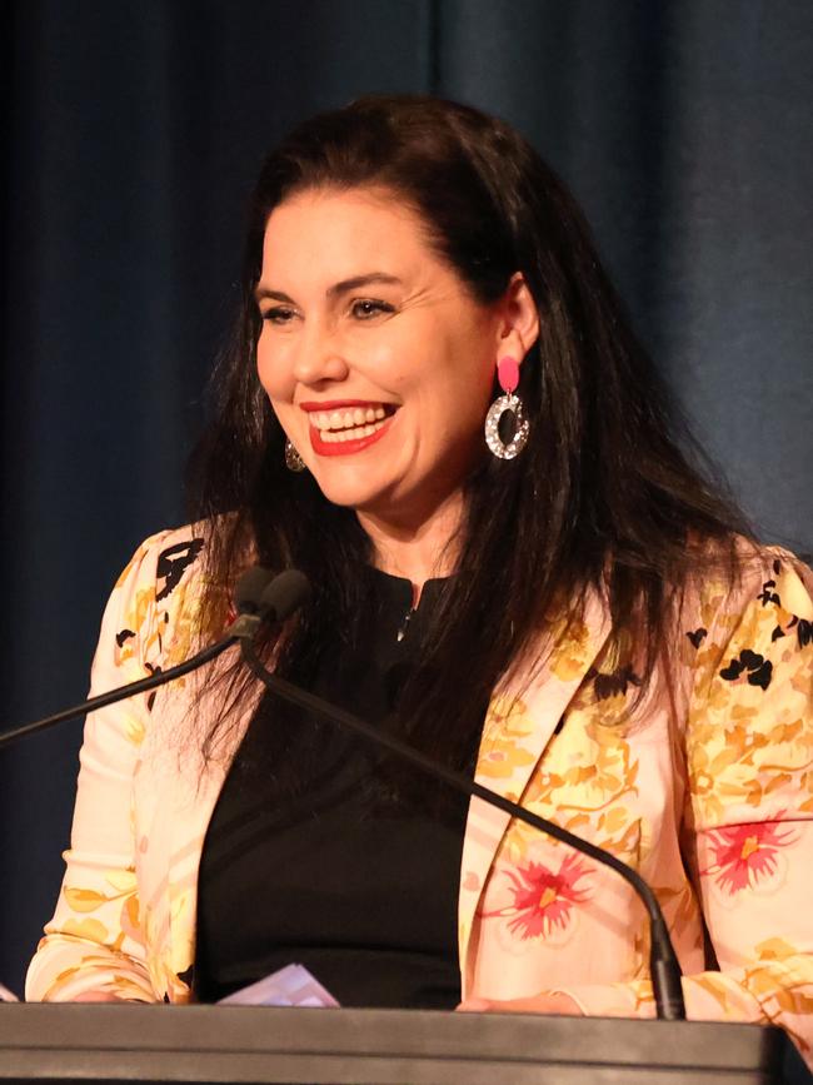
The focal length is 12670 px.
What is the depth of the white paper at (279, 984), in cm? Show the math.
Edges: (218, 1002), (339, 1005)
Actual size ≈ 7.0 cm
Size in pixels = √((339 − 218)² + (1005 − 1002)²) = 121 px
Depth = focal length × actual size / size in pixels = 12670 × 7.0 / 121 = 733.0 cm
